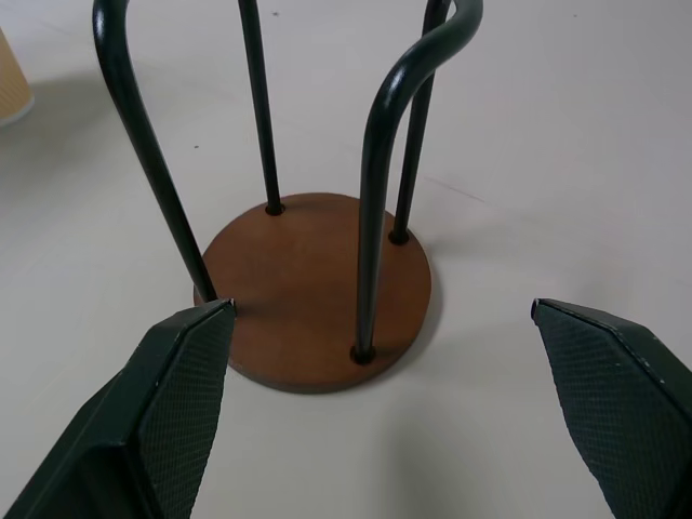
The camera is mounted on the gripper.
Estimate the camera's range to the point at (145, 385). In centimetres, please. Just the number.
6.3
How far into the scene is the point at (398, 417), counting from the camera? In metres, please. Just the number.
0.158
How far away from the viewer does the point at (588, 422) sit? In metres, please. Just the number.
0.080
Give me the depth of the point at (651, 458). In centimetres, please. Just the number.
6.4
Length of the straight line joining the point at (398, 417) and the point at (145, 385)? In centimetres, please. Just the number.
11.5
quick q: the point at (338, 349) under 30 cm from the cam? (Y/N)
Y
